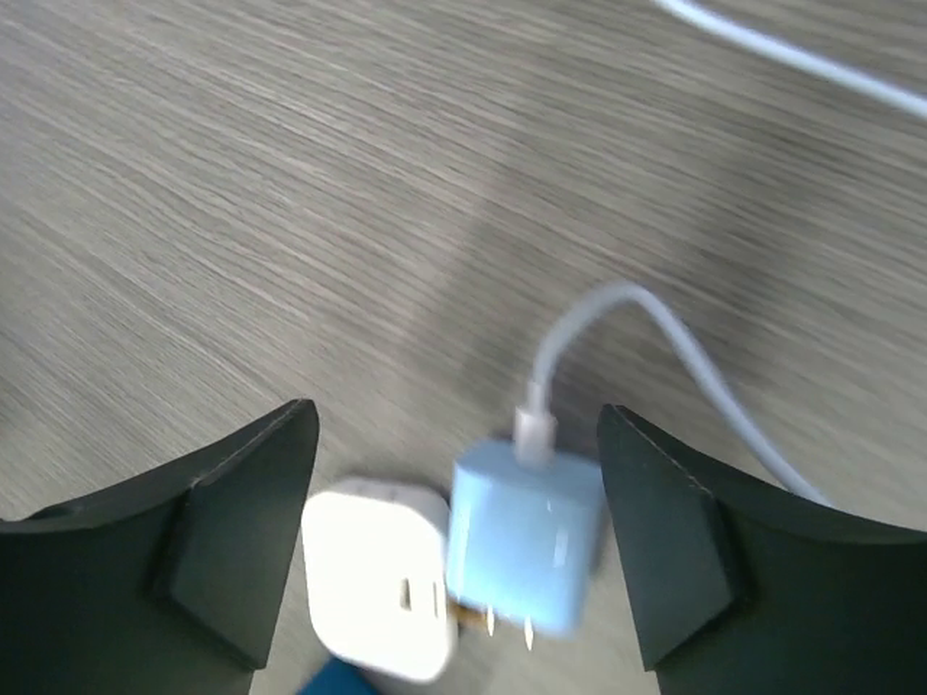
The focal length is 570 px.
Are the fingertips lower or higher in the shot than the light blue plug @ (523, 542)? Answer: higher
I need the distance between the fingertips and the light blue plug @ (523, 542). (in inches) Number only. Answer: 1.6
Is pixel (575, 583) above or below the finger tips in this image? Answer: below
